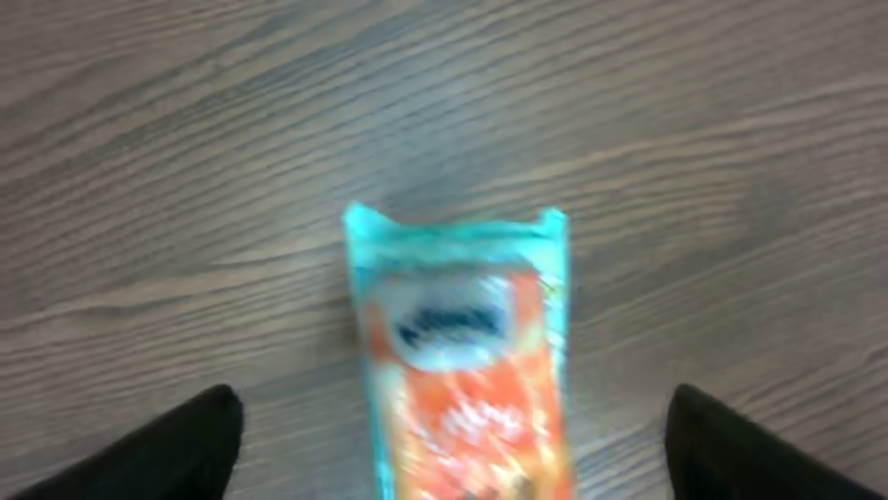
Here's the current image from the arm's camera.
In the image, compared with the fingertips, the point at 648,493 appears lower.
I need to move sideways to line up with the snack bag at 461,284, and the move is 5 mm right.
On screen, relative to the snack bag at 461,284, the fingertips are lower.
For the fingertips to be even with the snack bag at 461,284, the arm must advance 38 mm.
